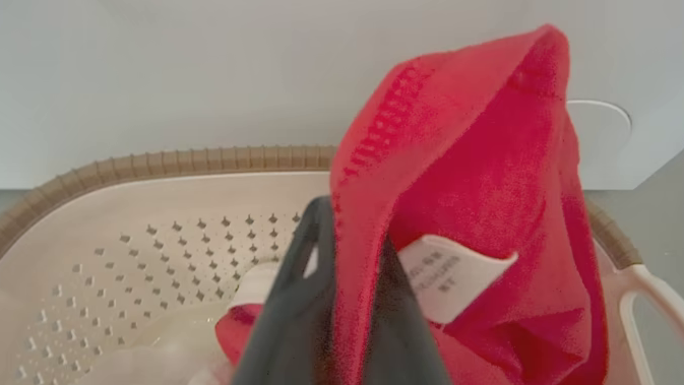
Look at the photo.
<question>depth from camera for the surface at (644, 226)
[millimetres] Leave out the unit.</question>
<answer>395</answer>
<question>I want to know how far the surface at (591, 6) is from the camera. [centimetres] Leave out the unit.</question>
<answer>24.7</answer>
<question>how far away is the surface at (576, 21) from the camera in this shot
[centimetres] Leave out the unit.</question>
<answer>25.5</answer>
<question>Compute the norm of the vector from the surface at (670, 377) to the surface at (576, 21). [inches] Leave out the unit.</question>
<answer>10.0</answer>
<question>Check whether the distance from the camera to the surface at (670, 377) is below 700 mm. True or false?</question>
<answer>True</answer>
